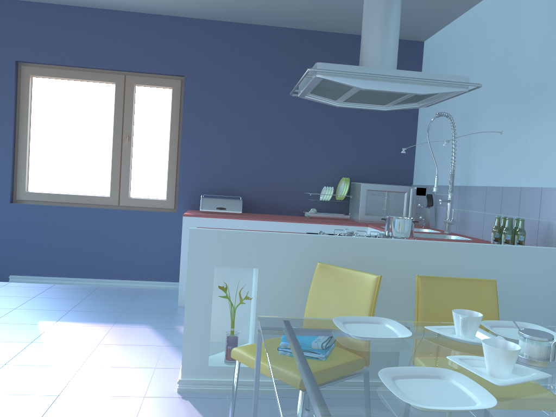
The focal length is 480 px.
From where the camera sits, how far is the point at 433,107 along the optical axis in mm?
4339

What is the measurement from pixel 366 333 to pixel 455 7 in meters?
3.17

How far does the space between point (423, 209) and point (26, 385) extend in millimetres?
3330

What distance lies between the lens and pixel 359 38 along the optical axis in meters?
4.56

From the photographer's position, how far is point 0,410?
2.06 metres

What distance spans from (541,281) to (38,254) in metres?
4.00

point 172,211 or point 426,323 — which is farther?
point 172,211

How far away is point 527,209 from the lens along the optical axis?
287 cm

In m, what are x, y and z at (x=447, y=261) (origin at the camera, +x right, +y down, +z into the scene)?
(0.87, 0.27, 2.46)

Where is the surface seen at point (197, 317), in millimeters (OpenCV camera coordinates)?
(-392, 532, 2342)

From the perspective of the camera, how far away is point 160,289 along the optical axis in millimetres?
4466

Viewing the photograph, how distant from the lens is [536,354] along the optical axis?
1.33 m

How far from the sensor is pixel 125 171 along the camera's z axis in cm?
444

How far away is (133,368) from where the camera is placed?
8.49 ft

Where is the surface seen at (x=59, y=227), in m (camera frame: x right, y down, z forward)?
(-1.98, 0.17, 4.37)

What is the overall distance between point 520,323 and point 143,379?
70.3 inches

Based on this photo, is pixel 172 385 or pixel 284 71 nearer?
pixel 172 385

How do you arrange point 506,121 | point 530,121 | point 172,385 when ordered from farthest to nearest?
point 506,121, point 530,121, point 172,385

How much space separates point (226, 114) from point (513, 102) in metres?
2.43

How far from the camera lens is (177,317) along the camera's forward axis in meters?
3.58

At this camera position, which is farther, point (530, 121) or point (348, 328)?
point (530, 121)

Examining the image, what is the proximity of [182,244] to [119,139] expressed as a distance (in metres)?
1.26

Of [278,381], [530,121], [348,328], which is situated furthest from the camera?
[530,121]
